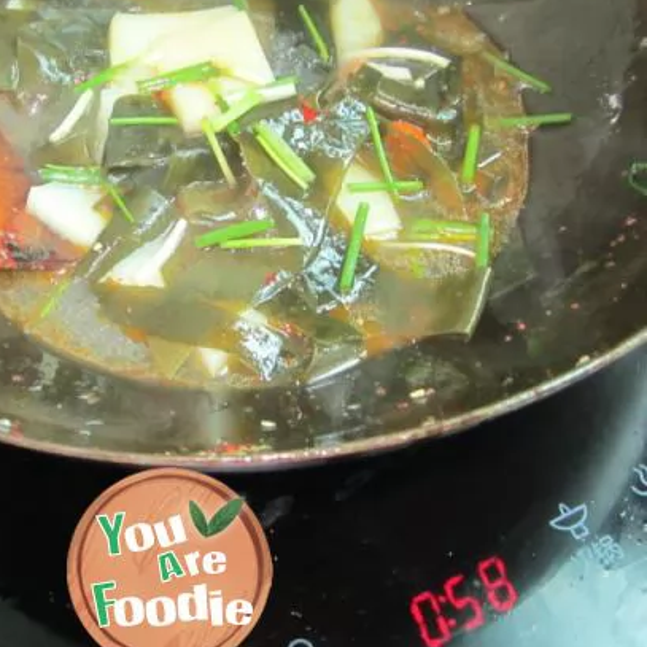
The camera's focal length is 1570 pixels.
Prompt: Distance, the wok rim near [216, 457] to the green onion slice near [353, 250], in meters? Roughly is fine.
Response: 0.13 m

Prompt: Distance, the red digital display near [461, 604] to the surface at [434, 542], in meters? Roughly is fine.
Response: 0.02 m

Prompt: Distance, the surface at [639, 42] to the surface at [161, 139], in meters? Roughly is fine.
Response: 0.19 m

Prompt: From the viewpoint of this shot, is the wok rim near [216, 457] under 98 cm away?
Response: yes

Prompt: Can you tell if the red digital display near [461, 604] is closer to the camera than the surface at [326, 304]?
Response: yes

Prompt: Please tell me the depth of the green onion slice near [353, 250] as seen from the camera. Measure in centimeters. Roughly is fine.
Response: 57 cm

